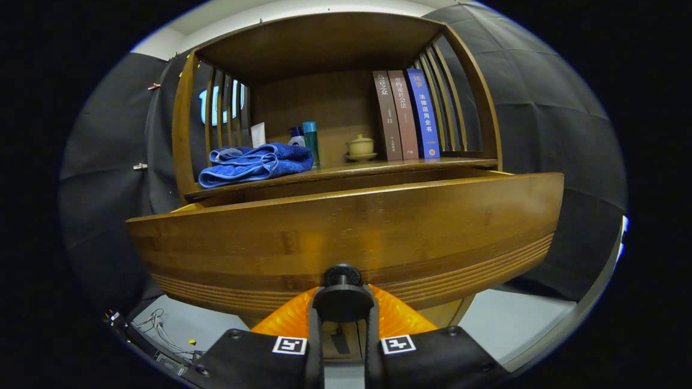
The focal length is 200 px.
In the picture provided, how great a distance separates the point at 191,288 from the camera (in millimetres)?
140

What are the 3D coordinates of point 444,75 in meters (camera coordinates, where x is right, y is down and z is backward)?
(0.222, -0.316, -0.326)

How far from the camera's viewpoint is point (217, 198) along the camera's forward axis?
293 millimetres

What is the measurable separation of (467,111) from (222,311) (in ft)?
3.800

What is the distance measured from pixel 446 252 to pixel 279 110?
0.630 metres

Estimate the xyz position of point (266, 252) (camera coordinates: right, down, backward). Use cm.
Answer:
(-6.1, 5.0, -13.6)

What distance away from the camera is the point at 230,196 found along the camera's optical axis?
0.305 metres

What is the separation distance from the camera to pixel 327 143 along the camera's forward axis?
0.584 meters

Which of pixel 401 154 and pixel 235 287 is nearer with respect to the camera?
pixel 235 287

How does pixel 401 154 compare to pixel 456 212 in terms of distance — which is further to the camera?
pixel 401 154

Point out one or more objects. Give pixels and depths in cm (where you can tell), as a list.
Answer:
- countertop (377, 166): 25.9 cm
- drawer knob (343, 276)
- blue towel (255, 163): 29.0 cm
- wooden drawer (347, 234): 13.5 cm

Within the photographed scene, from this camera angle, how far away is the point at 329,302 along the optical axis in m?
0.102

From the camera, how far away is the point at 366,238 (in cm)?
13.6

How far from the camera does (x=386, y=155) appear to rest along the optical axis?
446mm

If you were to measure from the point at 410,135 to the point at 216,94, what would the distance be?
0.503m

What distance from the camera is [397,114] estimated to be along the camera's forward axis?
416 mm

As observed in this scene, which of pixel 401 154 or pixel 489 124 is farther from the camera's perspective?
pixel 401 154

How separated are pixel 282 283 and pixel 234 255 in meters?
0.048
